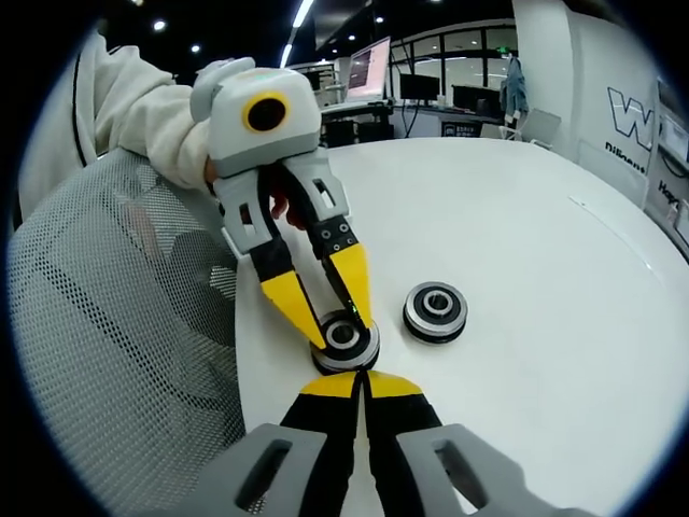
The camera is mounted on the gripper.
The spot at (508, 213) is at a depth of 24.7 cm.
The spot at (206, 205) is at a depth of 23.1 cm.
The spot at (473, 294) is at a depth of 16.2 cm.
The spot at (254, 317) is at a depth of 16.6 cm.
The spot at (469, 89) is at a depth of 207.4 cm.
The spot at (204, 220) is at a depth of 22.6 cm.
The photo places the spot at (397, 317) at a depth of 15.5 cm.
